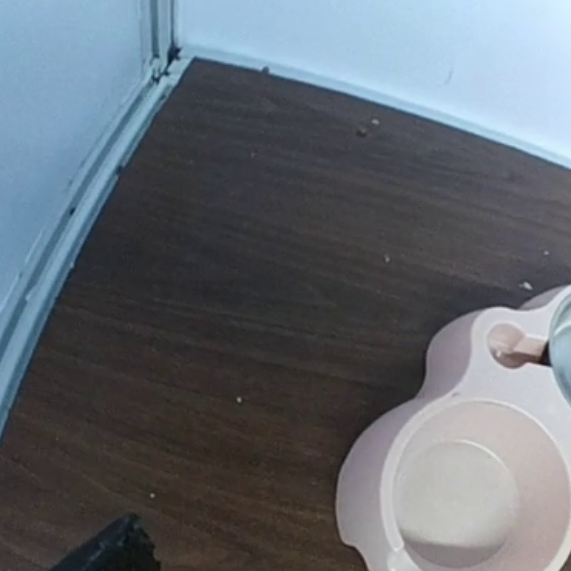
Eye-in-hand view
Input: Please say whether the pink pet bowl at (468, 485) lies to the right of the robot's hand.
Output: yes
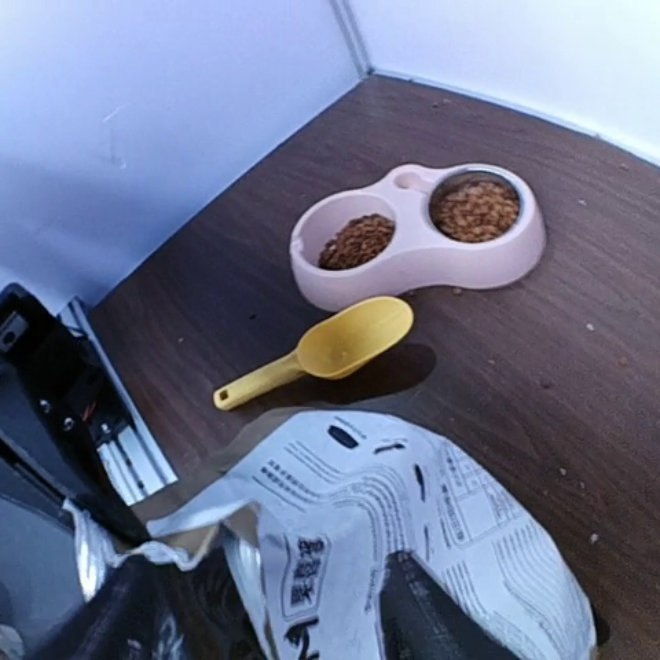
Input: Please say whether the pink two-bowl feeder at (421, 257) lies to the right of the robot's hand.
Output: yes
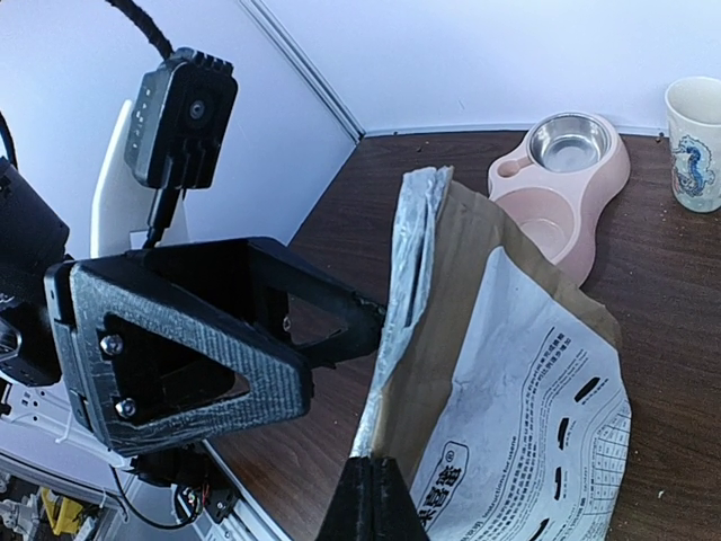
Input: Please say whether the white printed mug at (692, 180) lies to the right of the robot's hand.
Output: yes
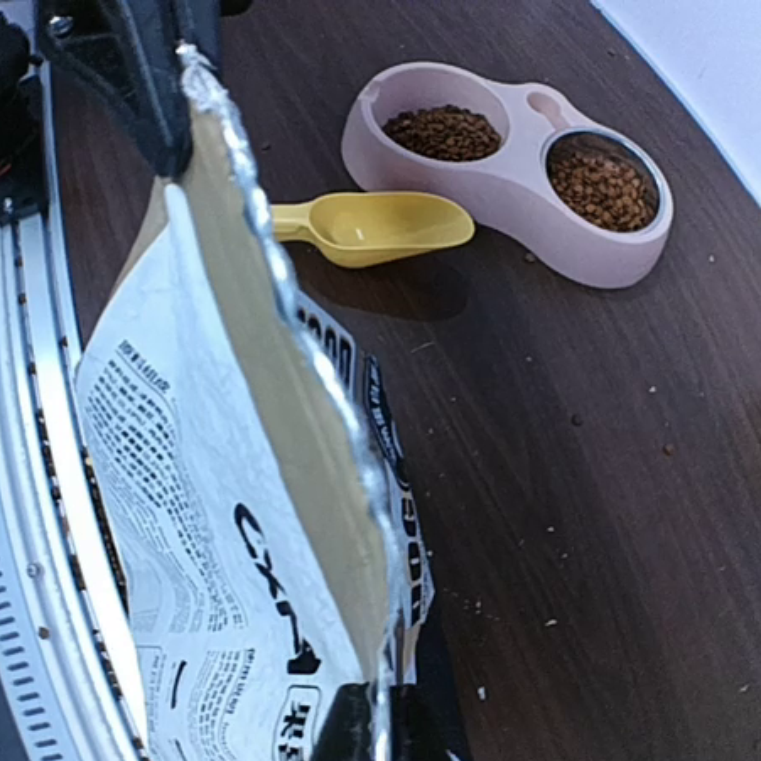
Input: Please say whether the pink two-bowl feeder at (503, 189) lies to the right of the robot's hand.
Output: yes
